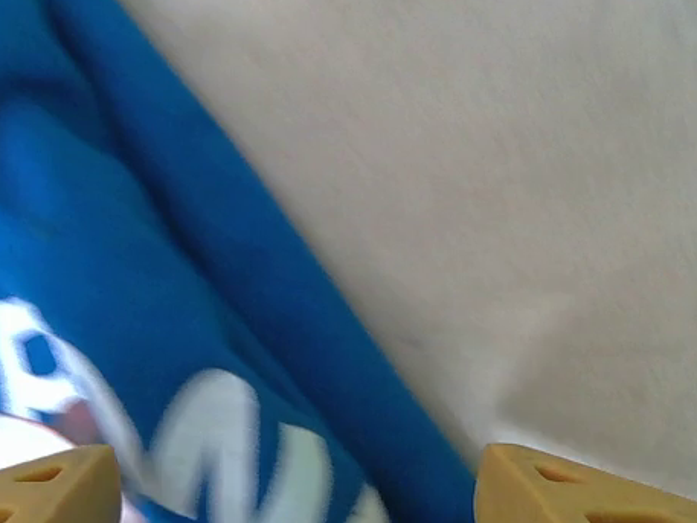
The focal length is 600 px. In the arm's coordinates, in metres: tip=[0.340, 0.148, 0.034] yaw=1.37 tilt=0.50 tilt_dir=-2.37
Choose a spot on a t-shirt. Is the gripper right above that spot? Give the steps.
T-shirt: at (55, 264)
Going straight down, the gripper lands at: (319, 449)
Gap right in the picture ≈ -0.042 m
Gap up in the picture ≈ 0.031 m
Picture right, in the arm's axes = (cos(yaw), sin(yaw)) = (cos(1.37), sin(1.37)) = (0.199, 0.980)
Picture up, in the arm's axes = (-sin(yaw), cos(yaw)) = (-0.980, 0.199)
Move = gap right × picture right + gap up × picture up = -0.042 × (0.199, 0.980) + 0.031 × (-0.980, 0.199) = (-0.039, -0.035) m
Target = tip + move = (0.340, 0.148) + (-0.039, -0.035) = (0.301, 0.113) m
Length of the move = √((-0.039)² + (-0.035)²) = 0.052 m
Lined up (within 0.02 m)? 0.052 ≥ 0.02, so no
